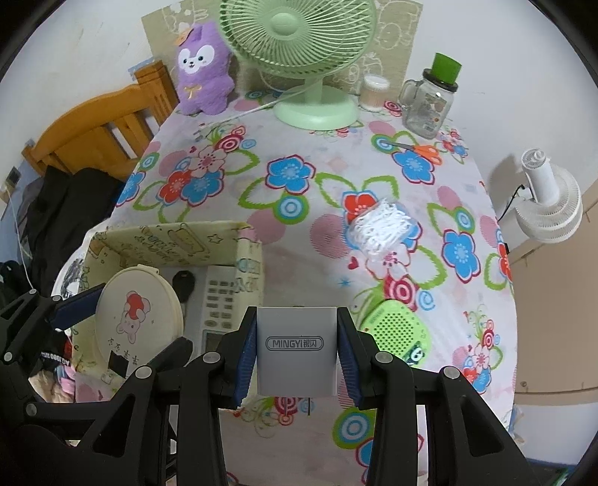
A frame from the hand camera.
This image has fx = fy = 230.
- what depth is the green perforated gadget at [397, 329] at
1. 23.9 centimeters
2. 5.3 centimeters
3. 50.8 centimeters
4. 11.2 centimeters
- 1. 23.9 centimeters
- what depth is the spot at [298, 133] at
1. 24.2 centimeters
2. 57.1 centimeters
3. 37.2 centimeters
- 3. 37.2 centimeters
- what depth is the white charger block at [297, 351] at
1. 15.9 centimeters
2. 10.0 centimeters
- 2. 10.0 centimeters
- what depth is the purple plush at [204, 68] at
1. 31.2 centimeters
2. 14.2 centimeters
- 1. 31.2 centimeters
- what depth is the spot at [188, 144] at
1. 37.0 centimeters
2. 23.3 centimeters
- 1. 37.0 centimeters
- what depth is the black key fob at [183, 282] at
1. 53.7 centimeters
2. 25.8 centimeters
- 2. 25.8 centimeters
- What depth does the camera see the white remote at [218, 298] at?
1. 16.1 centimeters
2. 23.2 centimeters
- 2. 23.2 centimeters
